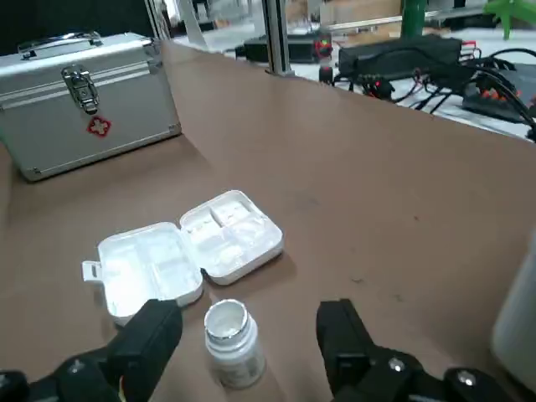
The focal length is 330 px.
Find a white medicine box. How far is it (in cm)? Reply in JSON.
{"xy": [226, 238], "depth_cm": 30.6}
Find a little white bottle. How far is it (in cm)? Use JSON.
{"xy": [231, 331], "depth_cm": 19.9}
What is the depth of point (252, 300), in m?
0.265
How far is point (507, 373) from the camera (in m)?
0.197
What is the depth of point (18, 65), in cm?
41.9
